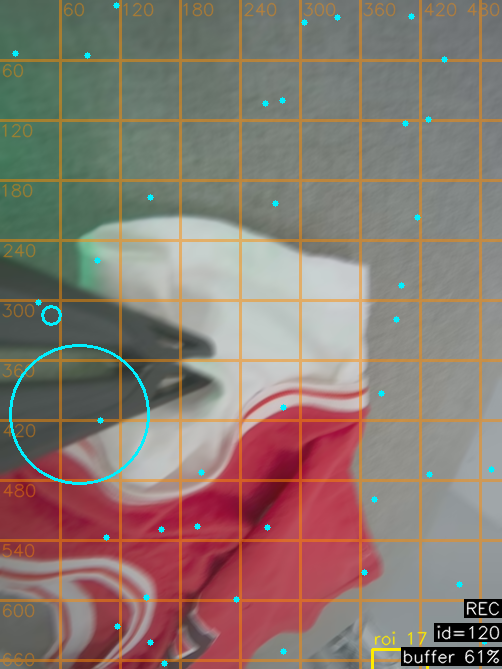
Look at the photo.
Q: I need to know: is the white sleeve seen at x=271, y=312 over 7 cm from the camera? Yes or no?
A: yes
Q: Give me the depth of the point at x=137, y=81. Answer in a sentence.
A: The distance from the camera to the point at x=137, y=81 is 9.4 cm.
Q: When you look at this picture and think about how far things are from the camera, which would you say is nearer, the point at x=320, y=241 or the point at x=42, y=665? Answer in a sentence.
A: Looking at the point at x=320, y=241 and the point at x=42, y=665, the camera sits closer to the point at x=320, y=241.
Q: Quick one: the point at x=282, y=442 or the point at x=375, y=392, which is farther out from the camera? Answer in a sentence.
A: Of the point at x=375, y=392 and the point at x=282, y=442, the more distant from the viewpoint is the point at x=375, y=392.
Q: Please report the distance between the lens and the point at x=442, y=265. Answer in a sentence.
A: In this image, the depth of the point at x=442, y=265 is roughly 17.5 cm.
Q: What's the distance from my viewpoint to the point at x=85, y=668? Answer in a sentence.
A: The estimated depth of the point at x=85, y=668 from the camera is 18.0 cm.
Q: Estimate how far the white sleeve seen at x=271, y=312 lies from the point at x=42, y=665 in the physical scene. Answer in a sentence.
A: The vector from the point at x=42, y=665 to the white sleeve seen at x=271, y=312 has a length of 24.1 cm.
